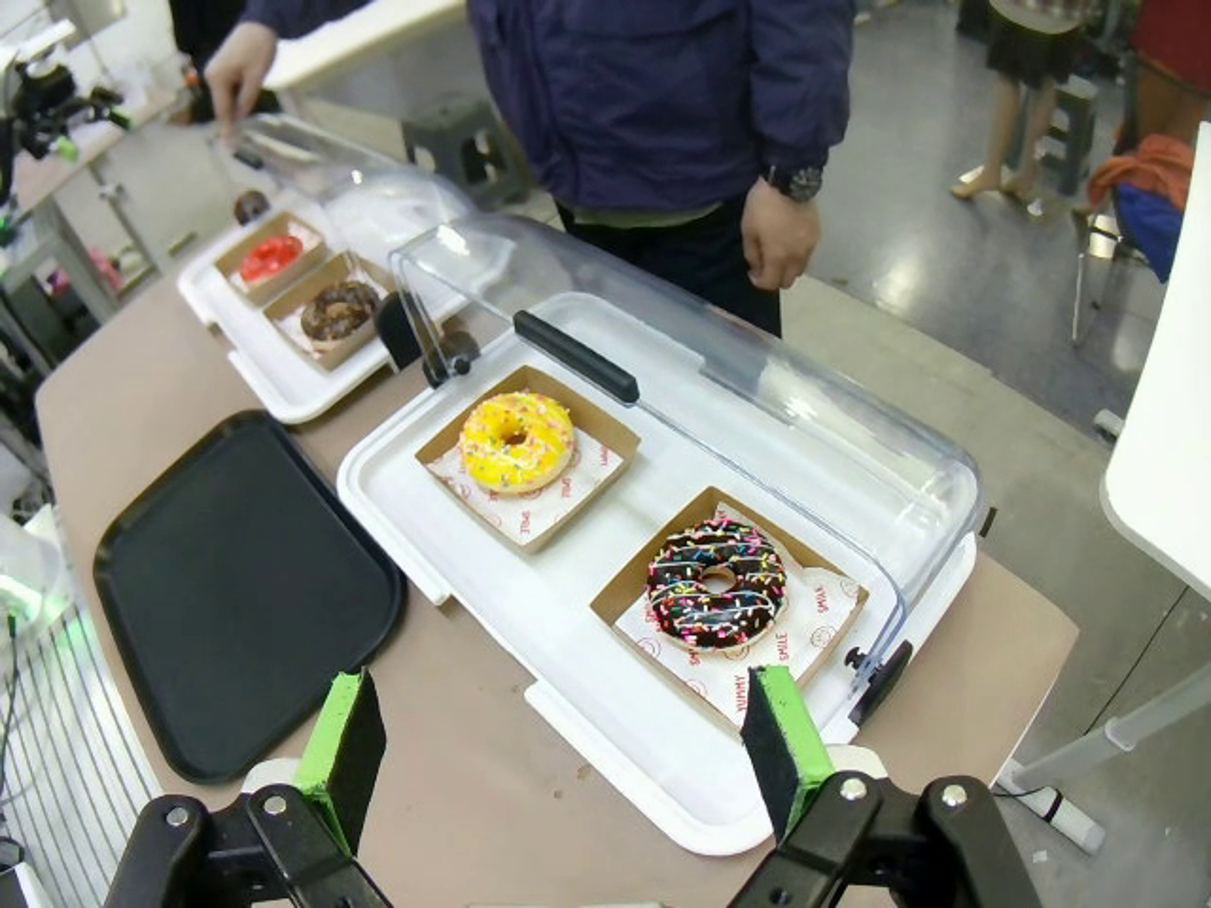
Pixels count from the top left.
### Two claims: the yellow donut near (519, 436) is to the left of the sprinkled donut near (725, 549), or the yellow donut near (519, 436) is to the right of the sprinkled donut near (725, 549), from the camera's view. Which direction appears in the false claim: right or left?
right

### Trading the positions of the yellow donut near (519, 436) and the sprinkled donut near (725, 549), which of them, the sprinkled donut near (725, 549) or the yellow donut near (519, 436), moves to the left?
the sprinkled donut

